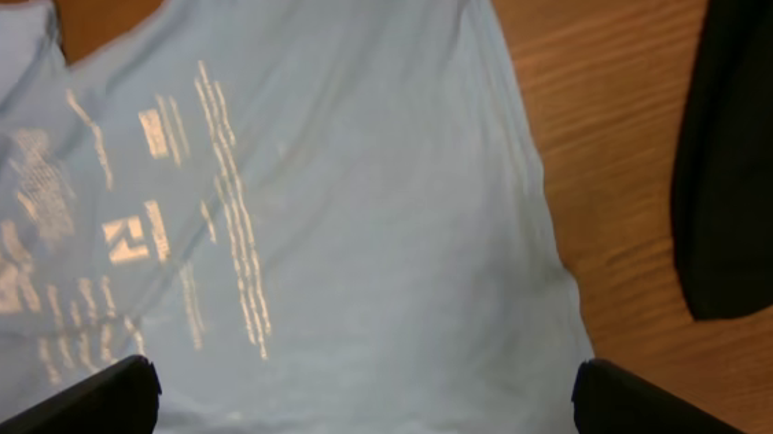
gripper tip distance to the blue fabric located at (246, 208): 0.31 m
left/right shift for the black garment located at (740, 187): Right by 0.25 m
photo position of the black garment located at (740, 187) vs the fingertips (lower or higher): Higher
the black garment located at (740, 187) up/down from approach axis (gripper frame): Down by 0.03 m
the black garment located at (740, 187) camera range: 0.29 m
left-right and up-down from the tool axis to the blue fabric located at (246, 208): Left by 0.10 m and down by 0.08 m
